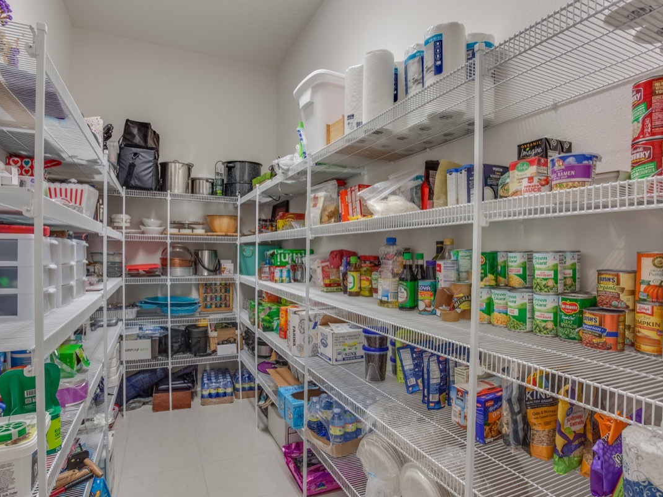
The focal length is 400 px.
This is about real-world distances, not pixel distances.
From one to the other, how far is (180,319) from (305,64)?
2.56m

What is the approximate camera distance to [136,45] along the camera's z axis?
3772 mm

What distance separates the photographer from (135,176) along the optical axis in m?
3.39

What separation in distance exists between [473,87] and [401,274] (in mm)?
774

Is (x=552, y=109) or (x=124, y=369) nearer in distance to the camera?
(x=552, y=109)

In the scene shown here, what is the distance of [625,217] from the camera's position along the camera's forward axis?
3.52 feet

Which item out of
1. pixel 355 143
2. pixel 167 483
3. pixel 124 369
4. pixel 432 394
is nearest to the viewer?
pixel 432 394

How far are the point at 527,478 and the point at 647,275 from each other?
61 cm

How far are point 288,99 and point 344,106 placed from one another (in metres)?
2.12

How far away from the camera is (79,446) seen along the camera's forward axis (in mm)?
2016

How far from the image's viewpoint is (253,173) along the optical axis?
12.6 ft

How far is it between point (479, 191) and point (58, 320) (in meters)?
1.42

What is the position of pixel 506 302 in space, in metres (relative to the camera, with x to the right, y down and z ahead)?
(0.54, 0.17, 1.23)

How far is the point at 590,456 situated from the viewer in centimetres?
103

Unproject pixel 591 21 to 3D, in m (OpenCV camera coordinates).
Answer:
(0.67, -0.59, 1.02)

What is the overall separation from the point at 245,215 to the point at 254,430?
2167 mm

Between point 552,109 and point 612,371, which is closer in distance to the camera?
point 612,371

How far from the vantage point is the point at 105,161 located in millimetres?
2114

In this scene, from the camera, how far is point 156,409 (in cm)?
338

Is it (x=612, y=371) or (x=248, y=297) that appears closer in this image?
(x=612, y=371)

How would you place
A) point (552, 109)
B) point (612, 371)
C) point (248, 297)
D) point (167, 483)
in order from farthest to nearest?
point (248, 297), point (167, 483), point (552, 109), point (612, 371)

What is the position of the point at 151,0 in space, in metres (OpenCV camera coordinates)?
(-1.40, -1.94, 3.09)

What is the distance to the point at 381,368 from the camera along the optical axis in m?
1.90
